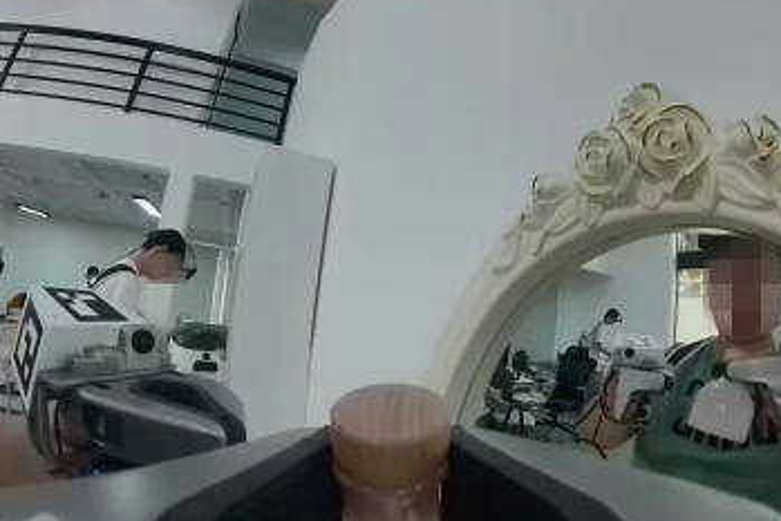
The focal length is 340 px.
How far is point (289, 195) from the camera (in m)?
0.98
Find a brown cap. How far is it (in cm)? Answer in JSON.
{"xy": [390, 434], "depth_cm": 9.3}
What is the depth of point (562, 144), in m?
0.28
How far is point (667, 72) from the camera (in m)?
0.19
